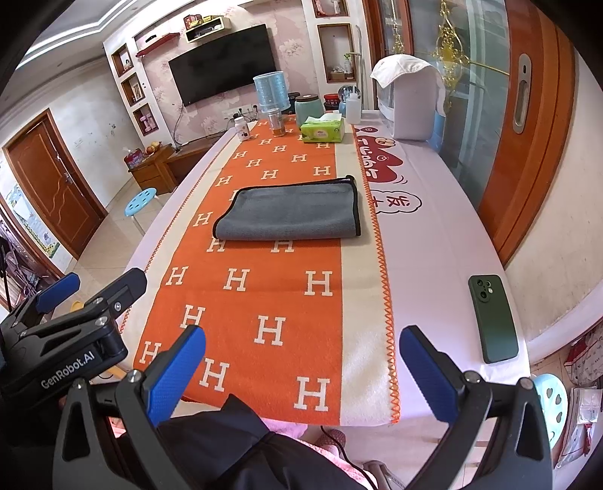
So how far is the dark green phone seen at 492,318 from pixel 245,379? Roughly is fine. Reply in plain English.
Somewhere around 385 millimetres.
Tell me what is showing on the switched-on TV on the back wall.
The TV on the back wall isn't showing anything; its screen is black.
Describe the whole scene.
A long table with a pale pink cover and an orange and cream cloth patterned with the letter H stands in a room, with a folded grey cloth, a phone, tissues and various containers on it. Behind it are a wall-mounted TV and shelves, with a brown door on the left and a wood-framed glass door on the right. Black gripper arms with blue pads reach in from the bottom of the picture.
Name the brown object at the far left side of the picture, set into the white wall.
A wooden door
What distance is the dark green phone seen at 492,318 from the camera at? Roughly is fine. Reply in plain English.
Estimated at 260 millimetres.
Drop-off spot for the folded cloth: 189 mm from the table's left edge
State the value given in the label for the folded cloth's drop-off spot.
The label gives 189 mm.
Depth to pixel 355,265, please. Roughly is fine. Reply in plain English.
It's about 381 millimetres away.
